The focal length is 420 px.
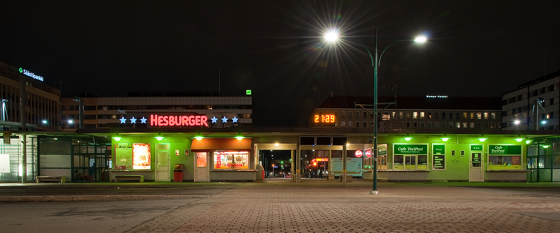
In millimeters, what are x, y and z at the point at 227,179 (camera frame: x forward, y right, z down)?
(29922, -3733, 4463)

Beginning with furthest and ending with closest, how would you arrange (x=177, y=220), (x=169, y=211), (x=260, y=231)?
(x=169, y=211) > (x=177, y=220) > (x=260, y=231)

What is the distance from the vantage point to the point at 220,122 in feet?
103

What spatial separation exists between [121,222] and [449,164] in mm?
25415

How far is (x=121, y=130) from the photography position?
28.4 meters

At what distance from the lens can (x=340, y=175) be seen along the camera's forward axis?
3909cm

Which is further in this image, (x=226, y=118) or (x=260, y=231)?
(x=226, y=118)

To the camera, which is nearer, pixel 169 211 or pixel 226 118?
pixel 169 211

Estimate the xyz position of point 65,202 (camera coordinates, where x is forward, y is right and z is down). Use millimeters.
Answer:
(15164, -7727, 3120)

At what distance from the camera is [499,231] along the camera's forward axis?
8.52 m

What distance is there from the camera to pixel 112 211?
1221 centimetres

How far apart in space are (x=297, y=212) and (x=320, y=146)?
18851mm

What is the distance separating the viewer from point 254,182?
30000mm

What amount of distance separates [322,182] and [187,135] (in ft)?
33.2

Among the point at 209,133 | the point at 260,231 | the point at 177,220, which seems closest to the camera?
the point at 260,231

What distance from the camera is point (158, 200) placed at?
15.8 meters

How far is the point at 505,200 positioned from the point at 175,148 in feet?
70.1

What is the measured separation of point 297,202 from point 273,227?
5.96 m

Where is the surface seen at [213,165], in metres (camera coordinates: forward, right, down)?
(29.84, -4.72, 3.46)

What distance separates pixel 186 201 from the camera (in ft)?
50.8

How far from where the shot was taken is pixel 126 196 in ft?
54.9

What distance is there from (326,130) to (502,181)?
42.8 feet

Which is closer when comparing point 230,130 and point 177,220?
point 177,220
